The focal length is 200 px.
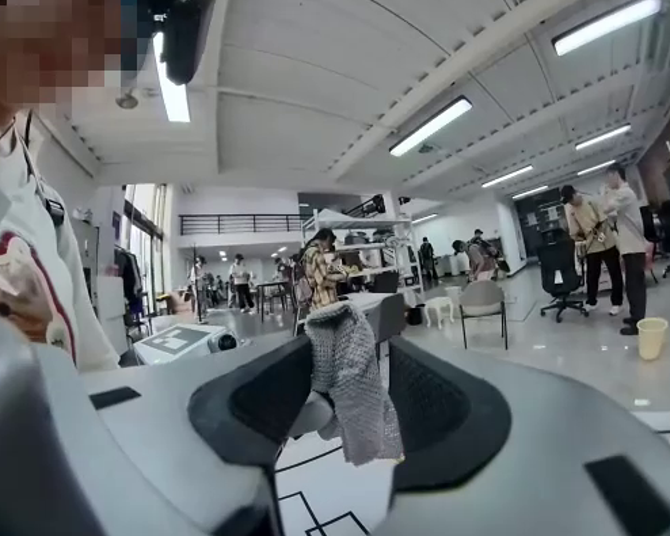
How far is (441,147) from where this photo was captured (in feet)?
9.662

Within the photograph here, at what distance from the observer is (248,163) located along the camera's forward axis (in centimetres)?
290.8

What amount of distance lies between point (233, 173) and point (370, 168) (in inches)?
98.80

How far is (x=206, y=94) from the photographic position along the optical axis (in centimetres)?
127.1

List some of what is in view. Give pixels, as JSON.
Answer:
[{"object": "cloth", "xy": [351, 398]}]

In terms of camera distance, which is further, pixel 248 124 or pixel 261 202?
pixel 261 202

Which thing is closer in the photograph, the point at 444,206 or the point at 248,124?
the point at 248,124

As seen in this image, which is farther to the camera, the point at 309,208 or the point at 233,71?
the point at 309,208

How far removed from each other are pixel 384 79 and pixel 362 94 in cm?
29.8

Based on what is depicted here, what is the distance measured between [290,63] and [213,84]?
0.712 meters

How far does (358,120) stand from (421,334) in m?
3.146

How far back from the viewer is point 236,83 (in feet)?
4.555

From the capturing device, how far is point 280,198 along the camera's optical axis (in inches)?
198.68

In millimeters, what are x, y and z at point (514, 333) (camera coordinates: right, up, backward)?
(2179, -885, -1993)

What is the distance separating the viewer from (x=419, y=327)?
3.218m

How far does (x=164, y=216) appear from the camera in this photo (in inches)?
216.06

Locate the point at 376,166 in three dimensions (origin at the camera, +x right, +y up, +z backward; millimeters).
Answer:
(787, 1934, -3536)

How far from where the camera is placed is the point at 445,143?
2.819 metres
